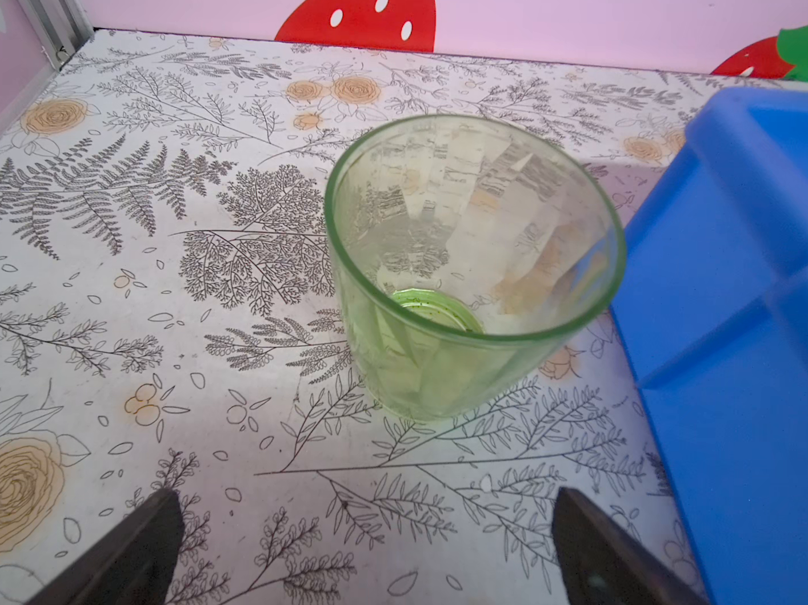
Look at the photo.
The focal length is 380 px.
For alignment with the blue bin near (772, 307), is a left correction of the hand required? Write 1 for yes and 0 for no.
0
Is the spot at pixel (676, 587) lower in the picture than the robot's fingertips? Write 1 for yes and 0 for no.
1
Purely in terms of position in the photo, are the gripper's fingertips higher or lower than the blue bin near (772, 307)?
lower
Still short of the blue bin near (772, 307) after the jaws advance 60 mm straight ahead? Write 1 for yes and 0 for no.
0
